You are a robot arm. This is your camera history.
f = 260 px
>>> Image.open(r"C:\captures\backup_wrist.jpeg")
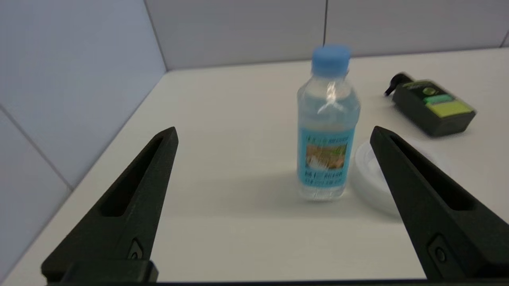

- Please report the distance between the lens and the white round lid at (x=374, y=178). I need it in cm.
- Around 28.9 cm.
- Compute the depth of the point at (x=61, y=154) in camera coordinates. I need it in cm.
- Around 35.2 cm.
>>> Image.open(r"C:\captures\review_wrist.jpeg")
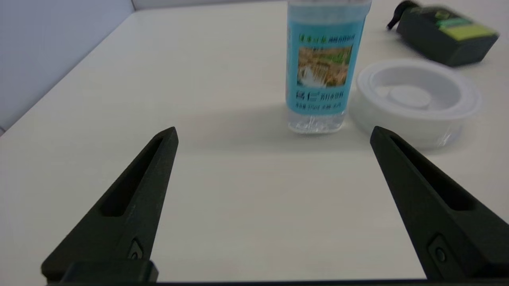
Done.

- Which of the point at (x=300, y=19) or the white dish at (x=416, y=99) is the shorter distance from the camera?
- The point at (x=300, y=19).
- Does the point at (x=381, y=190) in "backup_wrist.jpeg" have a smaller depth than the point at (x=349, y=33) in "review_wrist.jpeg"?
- No.
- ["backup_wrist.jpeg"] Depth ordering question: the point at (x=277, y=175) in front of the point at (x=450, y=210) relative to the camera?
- No.
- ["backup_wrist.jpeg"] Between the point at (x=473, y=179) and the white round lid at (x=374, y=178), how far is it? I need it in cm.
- Around 13.7 cm.
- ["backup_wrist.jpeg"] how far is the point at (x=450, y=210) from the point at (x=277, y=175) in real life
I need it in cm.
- Around 28.2 cm.
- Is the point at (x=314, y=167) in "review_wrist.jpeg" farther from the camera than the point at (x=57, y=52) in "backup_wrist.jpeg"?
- No.
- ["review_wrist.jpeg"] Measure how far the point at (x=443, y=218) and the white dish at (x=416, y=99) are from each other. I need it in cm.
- Around 20.9 cm.
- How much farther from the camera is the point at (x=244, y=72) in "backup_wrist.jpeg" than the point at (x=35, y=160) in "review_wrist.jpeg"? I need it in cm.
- 37.2 cm.
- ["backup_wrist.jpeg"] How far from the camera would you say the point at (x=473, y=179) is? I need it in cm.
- Around 31.4 cm.
